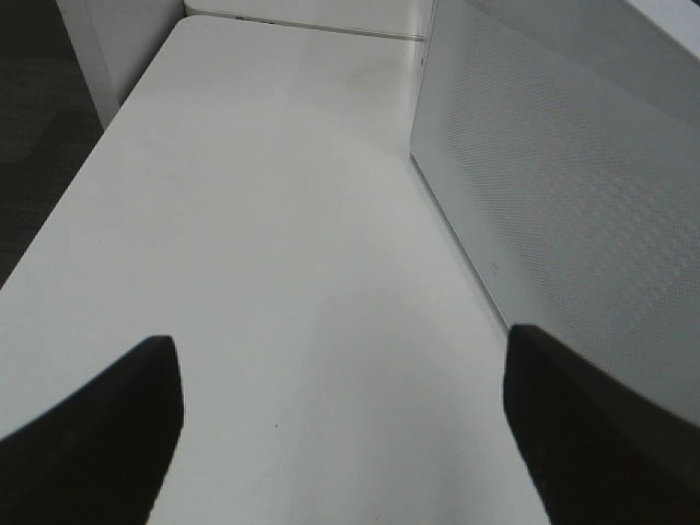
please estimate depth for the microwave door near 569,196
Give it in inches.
12.9 in
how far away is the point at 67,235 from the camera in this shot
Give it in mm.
463 mm
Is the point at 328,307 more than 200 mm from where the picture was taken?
Yep
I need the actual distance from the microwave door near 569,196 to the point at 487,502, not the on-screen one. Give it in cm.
19.6 cm
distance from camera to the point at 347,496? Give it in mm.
338 mm
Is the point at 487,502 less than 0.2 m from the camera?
Nope
